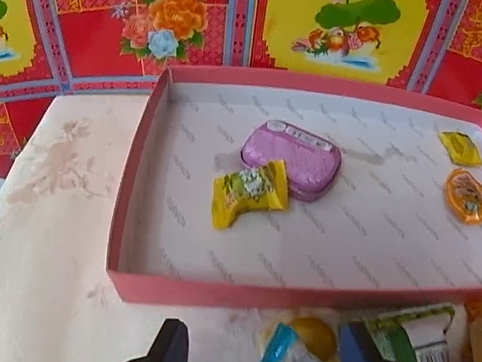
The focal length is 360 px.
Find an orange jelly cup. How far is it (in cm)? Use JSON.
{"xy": [468, 197], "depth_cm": 21.5}
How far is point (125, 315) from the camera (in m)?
0.164
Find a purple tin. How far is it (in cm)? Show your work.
Position in the image: (291, 160)
Opposite edges: (254, 130), (332, 183)
Apparent span = sqrt((332 - 254)**2 + (183 - 130)**2) = 94 px
Real span ~ 5.9 cm
Depth = focal length * real span / apparent span = 360 * 5.9 / 94 = 22.6 cm
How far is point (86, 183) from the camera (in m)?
0.205
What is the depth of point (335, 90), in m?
0.258
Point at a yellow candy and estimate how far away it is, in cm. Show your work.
Position in the image: (250, 192)
Opposite edges: (210, 206), (288, 183)
Apparent span = sqrt((288 - 210)**2 + (206 - 183)**2) = 81 px
Real span ~ 4.5 cm
Depth = focal length * real span / apparent span = 360 * 4.5 / 81 = 20.0 cm
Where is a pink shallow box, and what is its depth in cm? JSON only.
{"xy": [135, 164], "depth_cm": 18.7}
